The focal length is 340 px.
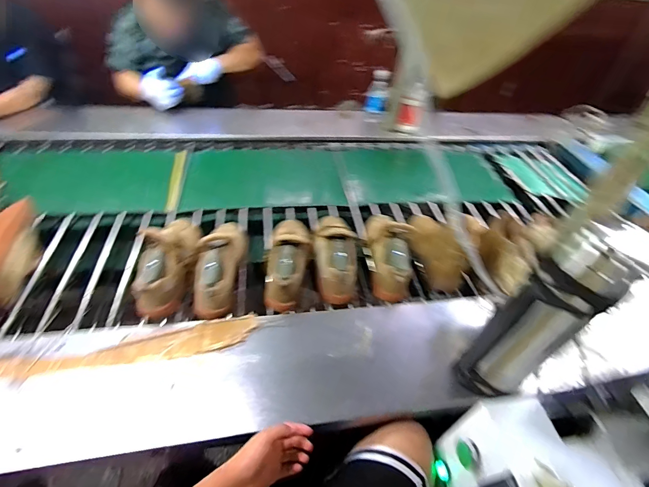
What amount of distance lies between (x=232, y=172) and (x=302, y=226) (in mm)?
472

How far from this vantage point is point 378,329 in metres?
0.763

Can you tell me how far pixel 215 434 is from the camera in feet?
1.972

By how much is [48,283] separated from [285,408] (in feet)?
2.354

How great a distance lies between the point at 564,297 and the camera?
1.598ft

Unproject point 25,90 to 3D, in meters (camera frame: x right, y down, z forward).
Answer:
(-1.168, -0.596, 1.325)

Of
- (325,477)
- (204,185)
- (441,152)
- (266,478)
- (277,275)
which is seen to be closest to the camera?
(266,478)

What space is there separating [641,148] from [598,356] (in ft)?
1.548

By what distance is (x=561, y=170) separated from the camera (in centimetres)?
146.3

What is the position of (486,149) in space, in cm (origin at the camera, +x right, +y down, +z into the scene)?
(71.5, -41.6, 150.1)

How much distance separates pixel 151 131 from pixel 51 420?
104.4 cm

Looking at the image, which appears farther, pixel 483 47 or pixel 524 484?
pixel 524 484

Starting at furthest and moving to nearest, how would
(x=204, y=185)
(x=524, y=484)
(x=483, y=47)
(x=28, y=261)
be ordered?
(x=204, y=185)
(x=28, y=261)
(x=524, y=484)
(x=483, y=47)

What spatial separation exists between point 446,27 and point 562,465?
589mm

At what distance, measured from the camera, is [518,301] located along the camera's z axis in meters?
0.542

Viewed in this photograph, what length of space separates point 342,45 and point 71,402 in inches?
98.17

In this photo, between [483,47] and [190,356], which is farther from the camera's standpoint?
[190,356]

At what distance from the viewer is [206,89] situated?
1.463 m

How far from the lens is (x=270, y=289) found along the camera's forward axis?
826mm

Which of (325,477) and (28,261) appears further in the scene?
(28,261)

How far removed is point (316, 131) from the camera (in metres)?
1.559

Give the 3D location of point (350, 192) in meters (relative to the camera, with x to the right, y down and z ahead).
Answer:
(0.089, -0.175, 1.161)

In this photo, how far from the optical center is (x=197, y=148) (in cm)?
128.5
